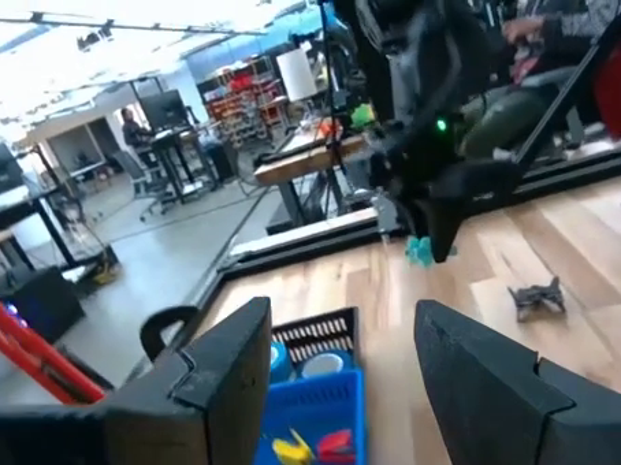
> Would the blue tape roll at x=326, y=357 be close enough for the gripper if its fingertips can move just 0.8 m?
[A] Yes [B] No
A
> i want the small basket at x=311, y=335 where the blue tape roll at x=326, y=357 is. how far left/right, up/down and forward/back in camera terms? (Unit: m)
Right: 0.016 m, down: 0.018 m, back: 0.034 m
